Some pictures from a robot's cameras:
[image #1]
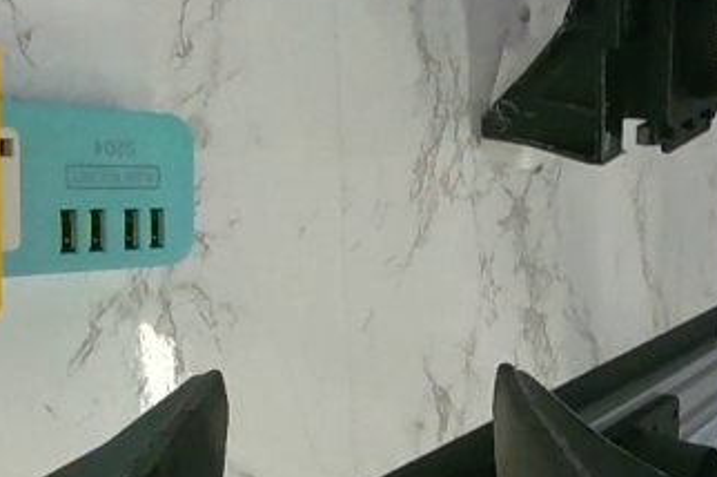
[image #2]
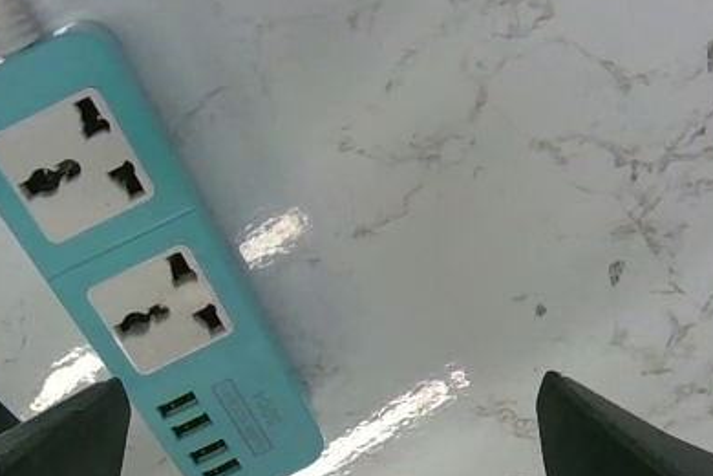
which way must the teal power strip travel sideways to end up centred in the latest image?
right
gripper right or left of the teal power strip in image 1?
right
